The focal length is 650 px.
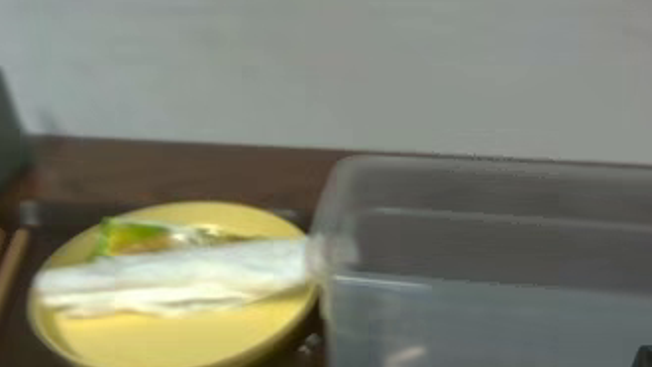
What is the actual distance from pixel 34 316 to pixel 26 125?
365 mm

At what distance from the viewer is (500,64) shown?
0.58 metres

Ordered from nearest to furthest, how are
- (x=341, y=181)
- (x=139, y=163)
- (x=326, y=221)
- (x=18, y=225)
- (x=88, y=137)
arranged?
(x=326, y=221) < (x=341, y=181) < (x=18, y=225) < (x=139, y=163) < (x=88, y=137)

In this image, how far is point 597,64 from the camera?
571 millimetres

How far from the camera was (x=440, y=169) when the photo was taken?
1.262ft

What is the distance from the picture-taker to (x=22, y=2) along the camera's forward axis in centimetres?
63.1

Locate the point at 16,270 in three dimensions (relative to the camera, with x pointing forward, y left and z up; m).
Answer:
(0.459, 0.225, -0.063)

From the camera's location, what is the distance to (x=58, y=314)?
40.5 centimetres

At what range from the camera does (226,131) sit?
2.156 feet

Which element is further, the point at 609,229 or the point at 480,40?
the point at 480,40

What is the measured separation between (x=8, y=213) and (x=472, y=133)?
42.1 centimetres

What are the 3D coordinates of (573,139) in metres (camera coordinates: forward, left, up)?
(0.604, -0.229, 0.041)

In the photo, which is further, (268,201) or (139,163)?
(139,163)

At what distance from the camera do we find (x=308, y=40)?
602 millimetres

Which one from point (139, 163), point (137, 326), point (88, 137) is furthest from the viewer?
point (88, 137)

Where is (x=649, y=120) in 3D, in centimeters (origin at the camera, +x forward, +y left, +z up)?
(58.4, -28.9, 5.7)

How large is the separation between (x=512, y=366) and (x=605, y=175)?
14.9cm

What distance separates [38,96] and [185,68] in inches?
6.84

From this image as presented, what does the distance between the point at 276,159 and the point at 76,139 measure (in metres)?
0.23

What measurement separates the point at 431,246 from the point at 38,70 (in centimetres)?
47.5

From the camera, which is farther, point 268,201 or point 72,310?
point 268,201

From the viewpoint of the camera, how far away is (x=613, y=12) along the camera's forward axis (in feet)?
1.81

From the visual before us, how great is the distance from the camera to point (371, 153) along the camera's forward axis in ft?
2.10
